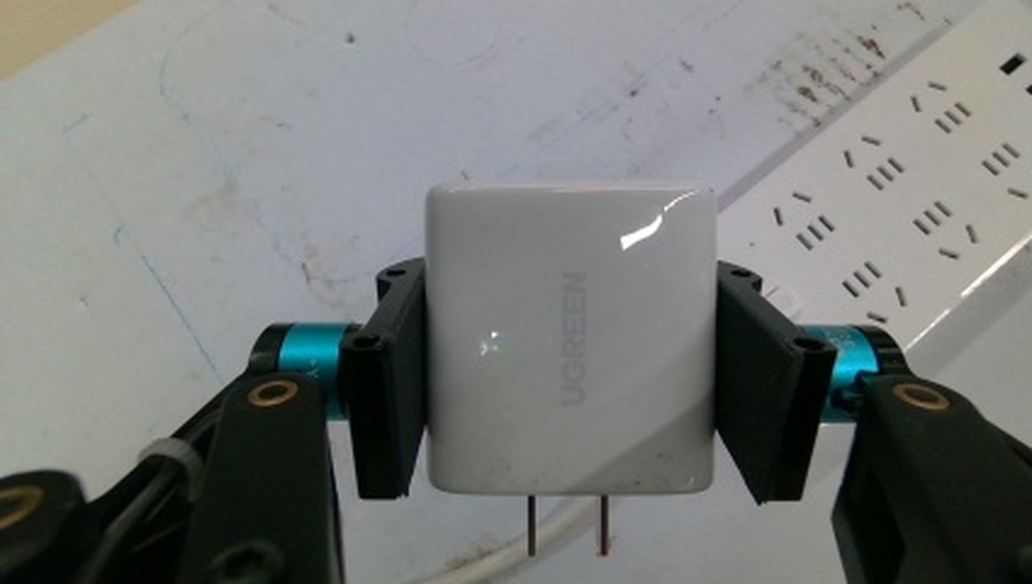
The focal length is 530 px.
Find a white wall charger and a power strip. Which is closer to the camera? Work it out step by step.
White wall charger: pixel (565, 354), depth: about 8.5 cm
Power strip: pixel (909, 208), depth: about 21.5 cm
Comparison: 8.5 < 21.5
Answer: white wall charger
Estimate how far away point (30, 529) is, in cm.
5.3
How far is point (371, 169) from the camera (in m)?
0.255
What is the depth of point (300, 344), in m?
0.085
